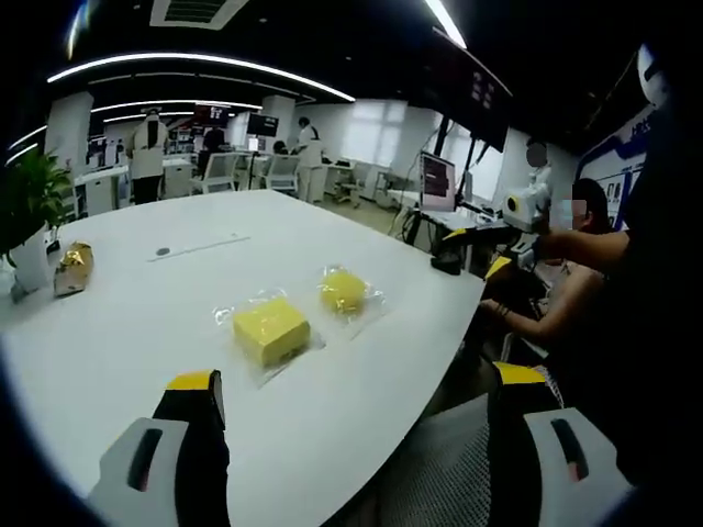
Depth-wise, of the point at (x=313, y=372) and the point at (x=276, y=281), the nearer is the point at (x=313, y=372).
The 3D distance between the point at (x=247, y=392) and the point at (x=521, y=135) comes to five hundred eighteen centimetres.
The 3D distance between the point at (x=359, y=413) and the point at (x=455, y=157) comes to four hundred ninety-four centimetres.
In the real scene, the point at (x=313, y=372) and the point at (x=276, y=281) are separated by twenty-two centimetres, point to point.
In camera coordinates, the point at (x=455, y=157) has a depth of four hundred eight centimetres.
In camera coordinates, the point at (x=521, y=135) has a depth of three hundred sixteen centimetres.
